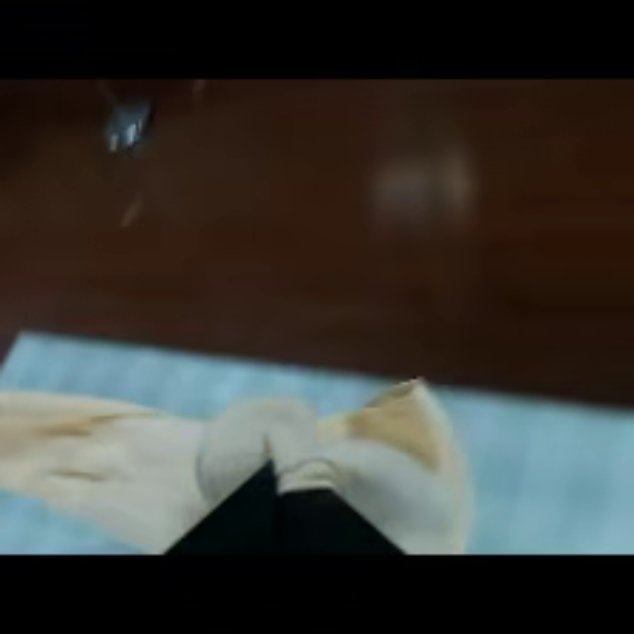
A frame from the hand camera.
**The point at column 270, row 476 and the point at column 222, row 536: which is further from the camera?**
The point at column 270, row 476

**How far is the point at column 349, row 516 away from the point at column 292, row 513? Give it in centimetres.**
1.6 cm

**Between the point at column 261, row 536 and the point at column 270, row 476, what's the distance? Give it in centimetres.**
3.5 cm

**I'm checking: the point at column 349, row 516 further than 9 cm from the camera? Reply YES or NO.**
YES

**In this picture, how far from the camera is the point at column 329, row 522? Give it in centimetres.**
14.7 cm

**Does the point at column 261, row 536 fall at a range of less than 30 cm from the camera? Reply YES or NO.**
YES

